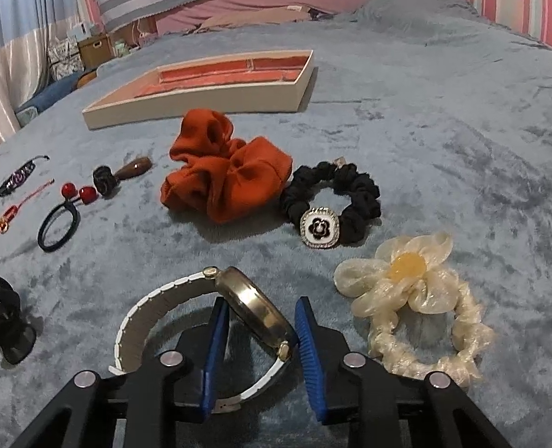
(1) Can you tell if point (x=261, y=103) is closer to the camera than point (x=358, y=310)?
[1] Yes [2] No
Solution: [2] No
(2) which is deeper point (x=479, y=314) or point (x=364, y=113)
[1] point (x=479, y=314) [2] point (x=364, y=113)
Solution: [2] point (x=364, y=113)
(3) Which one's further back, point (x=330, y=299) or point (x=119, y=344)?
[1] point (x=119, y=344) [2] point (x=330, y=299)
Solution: [2] point (x=330, y=299)
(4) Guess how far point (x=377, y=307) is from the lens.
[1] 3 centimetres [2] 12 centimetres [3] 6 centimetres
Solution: [2] 12 centimetres
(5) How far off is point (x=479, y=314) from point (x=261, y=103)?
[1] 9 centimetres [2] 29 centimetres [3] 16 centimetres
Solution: [2] 29 centimetres
